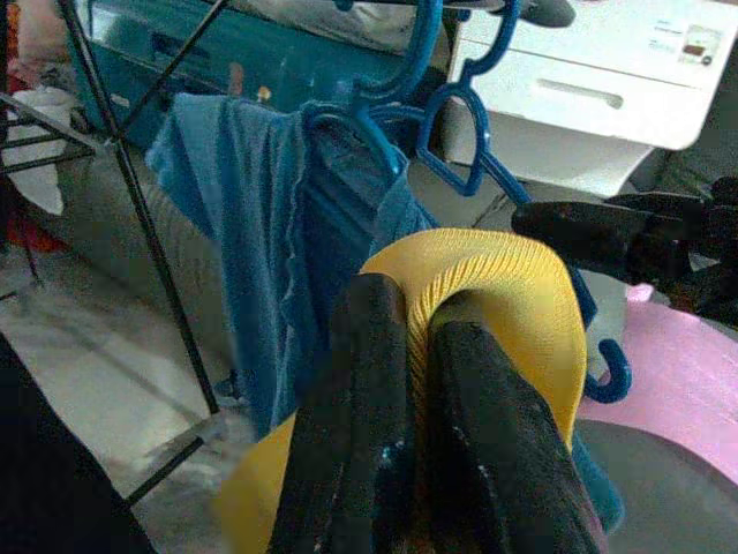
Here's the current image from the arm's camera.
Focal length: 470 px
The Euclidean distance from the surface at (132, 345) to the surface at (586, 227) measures 100 cm.
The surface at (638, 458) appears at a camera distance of 52 cm.
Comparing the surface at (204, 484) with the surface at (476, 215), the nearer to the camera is the surface at (476, 215).
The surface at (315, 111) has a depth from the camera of 25 cm.
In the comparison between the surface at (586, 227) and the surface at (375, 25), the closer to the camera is the surface at (586, 227).
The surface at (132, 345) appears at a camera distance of 99 cm.
